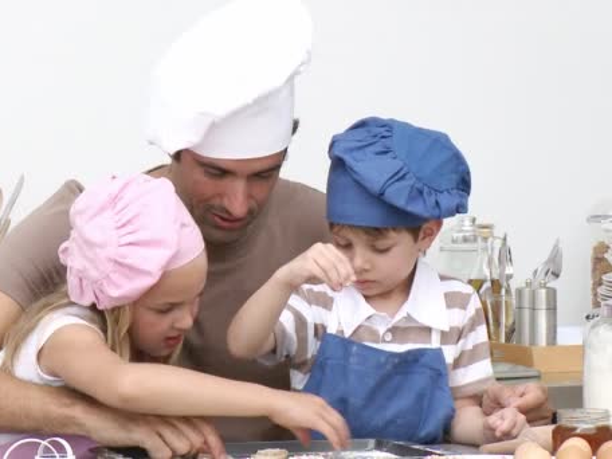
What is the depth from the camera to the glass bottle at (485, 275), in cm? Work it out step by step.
Edge pixels: (478, 223), (492, 341)
True size across the view ≈ 26.9 cm
Size in pixels = sqrt((492 - 478)^2 + (341 - 223)^2) = 119 px
Focal length ≈ 2370 px
Depth = focal length * true size / size in pixels = 2370 * 26.9 / 119 = 535.7 cm
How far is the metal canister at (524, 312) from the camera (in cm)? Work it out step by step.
Edge pixels: (527, 280), (526, 345)
True size across the view ≈ 14.3 cm
Size in pixels = sqrt((527 - 526)^2 + (345 - 280)^2) = 65 px
Depth = focal length * true size / size in pixels = 2370 * 14.3 / 65 = 521.4 cm
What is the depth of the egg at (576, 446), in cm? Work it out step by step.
Edge pixels: (555, 454), (593, 454)
True size across the view ≈ 5.5 cm
Size in pixels = 593 - 555 = 38 px
Depth = focal length * true size / size in pixels = 2370 * 5.5 / 38 = 343.0 cm
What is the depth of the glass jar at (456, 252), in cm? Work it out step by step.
Edge pixels: (466, 215), (463, 281)
True size across the view ≈ 15.6 cm
Size in pixels = sqrt((466 - 463)^2 + (281 - 215)^2) = 66 px
Depth = focal length * true size / size in pixels = 2370 * 15.6 / 66 = 560.2 cm
